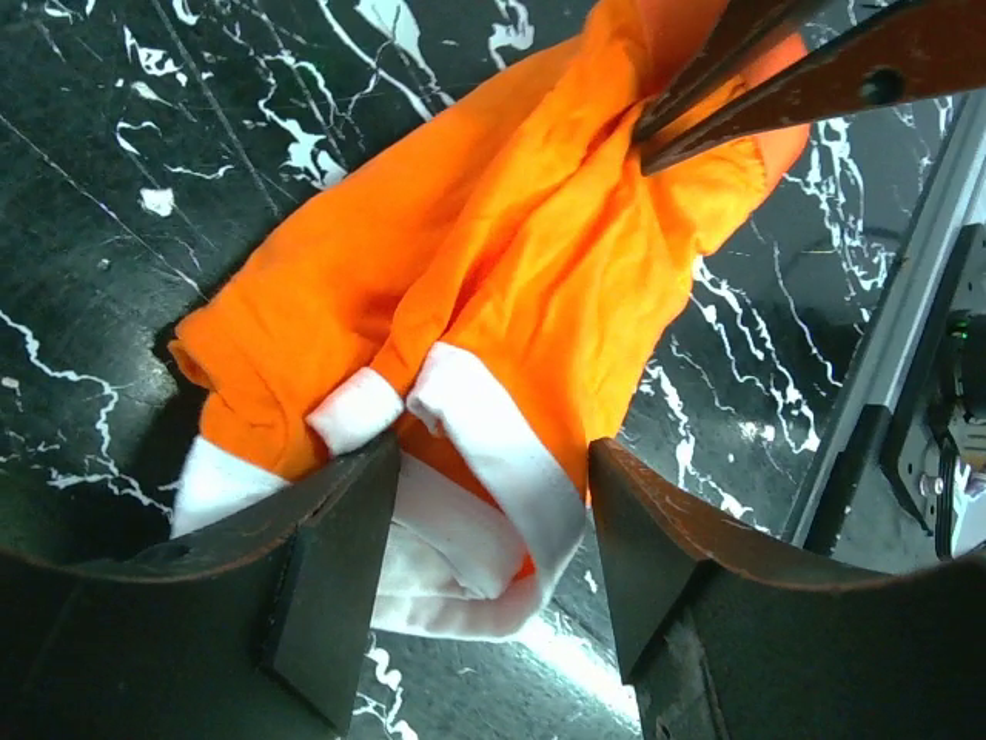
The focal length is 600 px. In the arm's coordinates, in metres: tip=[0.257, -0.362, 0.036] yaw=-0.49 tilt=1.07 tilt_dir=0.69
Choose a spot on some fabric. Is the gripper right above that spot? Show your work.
Fabric: at (478, 293)
Going straight down, the gripper lands at: (487, 453)
Offset right in the picture: about -0.010 m
Offset up in the picture: about 0.038 m
Picture right, in the arm's axes = (cos(yaw), sin(yaw)) = (cos(-0.49), sin(-0.49)) = (0.882, -0.471)
Picture up, in the arm's axes = (-sin(yaw), cos(yaw)) = (0.471, 0.882)
Move = offset right * picture right + offset up * picture up = -0.010 * (0.882, -0.471) + 0.038 * (0.471, 0.882) = (0.009, 0.038) m
Goal = tip + move = (0.257, -0.362) + (0.009, 0.038) = (0.266, -0.324) m
Distance to move = sqrt(0.009^2 + 0.038^2) = 0.039 m
Lined up (within 0.02 m)? 0.039 >= 0.02, so no
